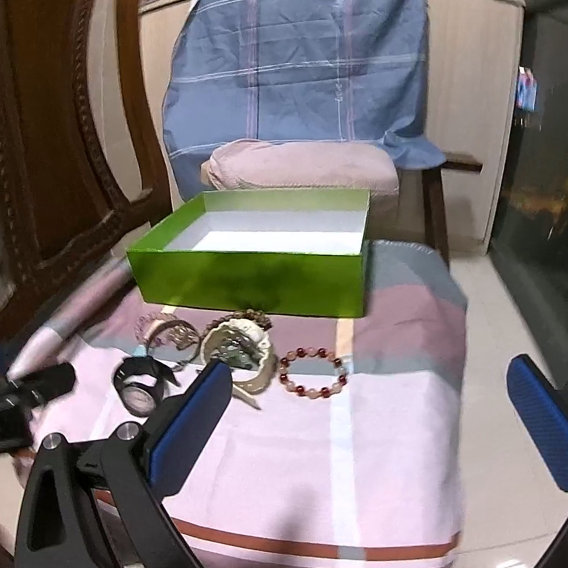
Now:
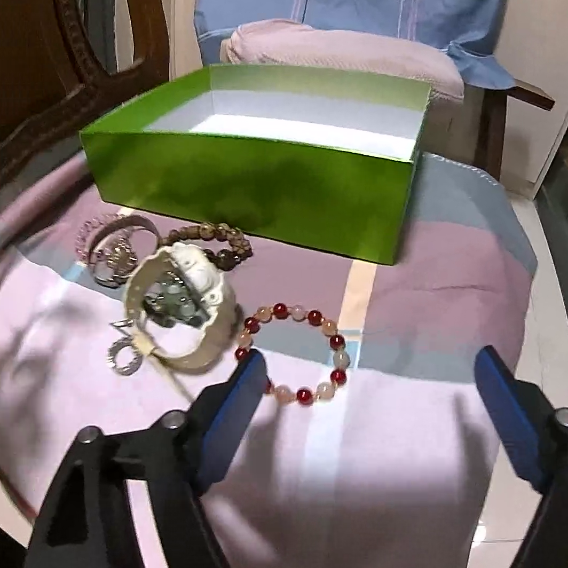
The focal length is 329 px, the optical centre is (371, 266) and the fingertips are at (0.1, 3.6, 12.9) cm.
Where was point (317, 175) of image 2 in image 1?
[300, 271]
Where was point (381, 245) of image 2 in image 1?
[353, 307]
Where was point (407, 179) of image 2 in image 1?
[360, 266]
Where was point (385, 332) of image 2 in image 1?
[365, 353]
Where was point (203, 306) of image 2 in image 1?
[257, 351]
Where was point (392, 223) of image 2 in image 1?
[357, 293]
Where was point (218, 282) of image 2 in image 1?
[265, 336]
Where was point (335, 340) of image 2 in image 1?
[336, 362]
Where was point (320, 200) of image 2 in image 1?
[305, 286]
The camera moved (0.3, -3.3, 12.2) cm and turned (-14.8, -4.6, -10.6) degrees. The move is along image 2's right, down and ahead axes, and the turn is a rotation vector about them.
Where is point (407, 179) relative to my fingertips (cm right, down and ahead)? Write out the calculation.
Same point in image 1: (360, 266)
Lens distortion: small
Corrected for the turn = (360, 266) rotated by (14.8, 4.6, 10.6) degrees = (395, 180)
Shift in x = 395 - 407 = -12 px
Pixels from centre = 395 - 371 = 24 px
Depth = (focal length * move right - pixels from centre * move ahead) / shift = (329 * 0.3 - 24 * 12.2) / (-12) = (98.7 - 292.8) / (-12) = -194.1 / (-12) = 16.2 cm
Right of the camera = (x - centre x) * depth / focal length = (407 - 371) * 16.2 / 329 = 1.8 cm
Down from the camera = (y - centre y) * depth / focal length = (179 - 266) * 16.2 / 329 = -4.3 cm
Offset = (right, down, depth) - fingertips = (1.8, -4.3, 16.2) - (0.1, 3.6, 12.9) = (1.7, -7.9, 3.3) cm
Between the fingers? no
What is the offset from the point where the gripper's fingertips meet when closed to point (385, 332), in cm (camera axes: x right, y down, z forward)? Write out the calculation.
Same point in image 1: (365, 353)
Lens distortion: small
Corrected for the turn = (365, 353) rotated by (14.8, 4.6, 10.6) degrees = (384, 266)
Shift in y = 266 - 332 = -66 px
Pixels from centre = 266 - 266 = 0 px
Depth = (focal length * move down - pixels from centre * move ahead) / shift = (329 * (-3.3) - 0 * 12.2) / (-66) = (-1085.7 - 0) / (-66) = -1085.7 / (-66) = 16.4 cm
Right of the camera = (x - centre x) * depth / focal length = (385 - 371) * 16.4 / 329 = 0.7 cm
Down from the camera = (y - centre y) * depth / focal length = (332 - 266) * 16.4 / 329 = 3.3 cm
Offset = (right, down, depth) - fingertips = (0.7, 3.3, 16.4) - (0.1, 3.6, 12.9) = (0.6, -0.3, 3.5) cm
Between the fingers? no
